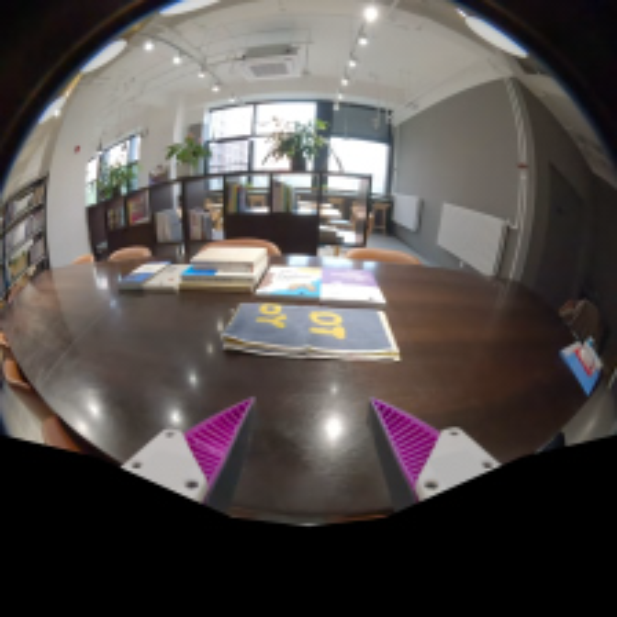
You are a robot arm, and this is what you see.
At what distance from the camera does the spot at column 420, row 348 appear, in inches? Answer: It's 19.5 inches away.
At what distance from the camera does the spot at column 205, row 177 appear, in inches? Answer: It's 65.0 inches away.
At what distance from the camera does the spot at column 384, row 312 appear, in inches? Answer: It's 25.0 inches away.
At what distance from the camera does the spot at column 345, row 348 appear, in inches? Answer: It's 18.6 inches away.
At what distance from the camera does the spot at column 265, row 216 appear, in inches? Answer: It's 67.0 inches away.
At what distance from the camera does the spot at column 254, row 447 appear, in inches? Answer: It's 11.3 inches away.
